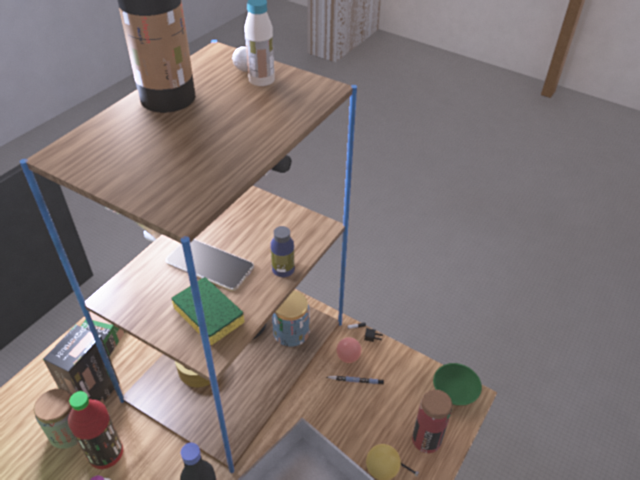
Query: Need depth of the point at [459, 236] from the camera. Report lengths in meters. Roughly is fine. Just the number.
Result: 2.9
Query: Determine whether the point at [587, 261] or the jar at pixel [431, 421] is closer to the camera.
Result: jar at pixel [431, 421]
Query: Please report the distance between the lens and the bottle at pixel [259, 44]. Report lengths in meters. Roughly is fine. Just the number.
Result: 0.9
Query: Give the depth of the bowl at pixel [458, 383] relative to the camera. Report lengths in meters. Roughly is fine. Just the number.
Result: 1.3
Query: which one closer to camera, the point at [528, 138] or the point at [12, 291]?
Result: point at [12, 291]
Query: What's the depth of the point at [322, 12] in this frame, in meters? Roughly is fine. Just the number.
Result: 3.9
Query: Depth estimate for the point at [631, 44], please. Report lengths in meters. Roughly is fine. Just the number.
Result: 3.5
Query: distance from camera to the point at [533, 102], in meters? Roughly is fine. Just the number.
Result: 3.7
